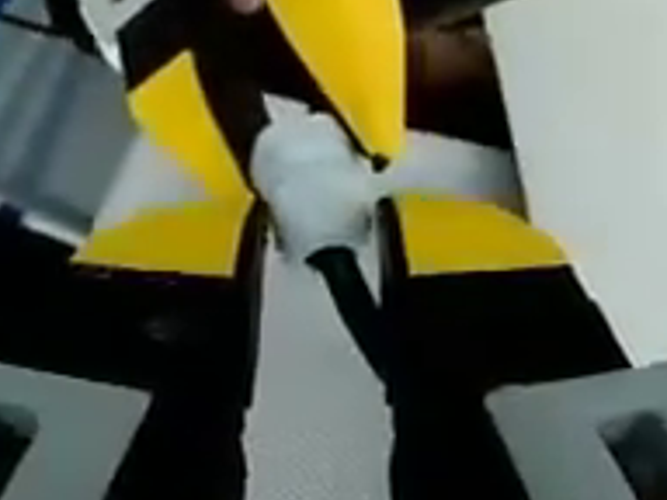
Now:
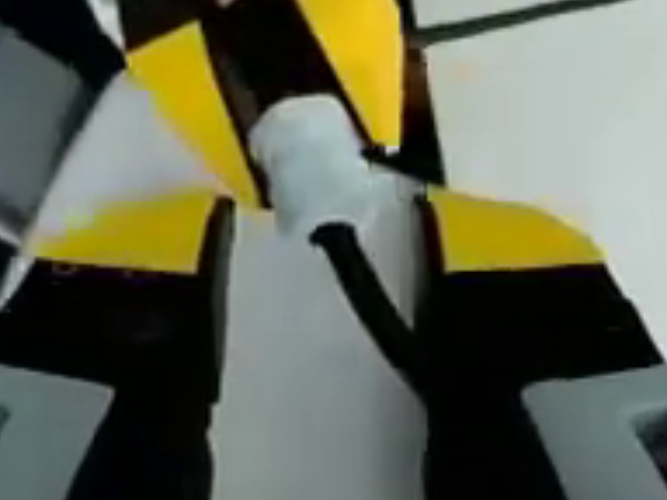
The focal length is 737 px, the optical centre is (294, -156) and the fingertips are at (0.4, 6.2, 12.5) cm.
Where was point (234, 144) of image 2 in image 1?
[235, 170]
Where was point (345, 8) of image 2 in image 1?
[326, 11]
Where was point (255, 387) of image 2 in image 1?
[293, 391]
